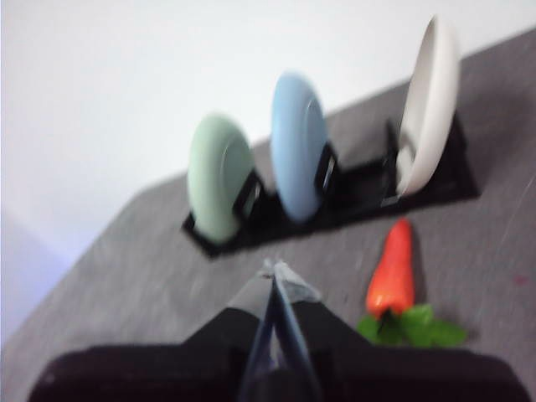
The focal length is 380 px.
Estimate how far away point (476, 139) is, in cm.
48.6
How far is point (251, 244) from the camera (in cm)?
56.8
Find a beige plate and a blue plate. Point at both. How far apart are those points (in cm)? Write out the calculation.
Beige plate: pixel (429, 100), depth ≈ 34.7 cm
Blue plate: pixel (300, 141), depth ≈ 42.8 cm
Gap in the image plane ≈ 11.5 cm
Depth gap = 42.8 - 34.7 = 8.1 cm
Distance = √(gap in the image plane² + depth gap²) = √(11.5² + 8.1²) = 14.1 cm
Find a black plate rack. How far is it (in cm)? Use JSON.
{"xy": [352, 197], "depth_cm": 52.5}
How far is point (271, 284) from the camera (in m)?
0.112
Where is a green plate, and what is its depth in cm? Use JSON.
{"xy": [217, 173], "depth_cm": 47.5}
